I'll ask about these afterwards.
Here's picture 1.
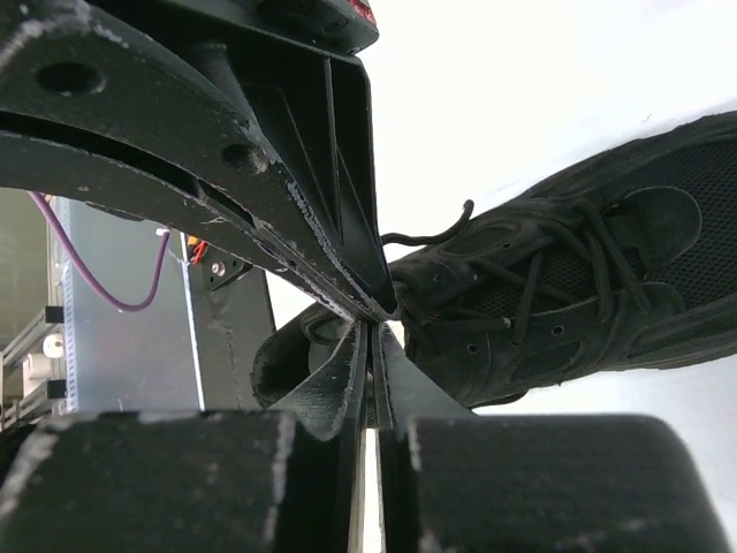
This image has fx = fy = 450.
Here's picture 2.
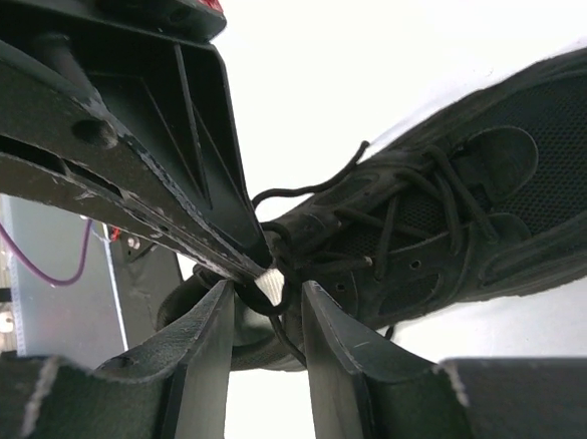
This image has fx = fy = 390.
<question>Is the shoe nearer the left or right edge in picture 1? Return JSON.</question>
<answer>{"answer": "right"}</answer>
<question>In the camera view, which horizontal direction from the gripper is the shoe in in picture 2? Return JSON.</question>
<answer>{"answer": "right"}</answer>
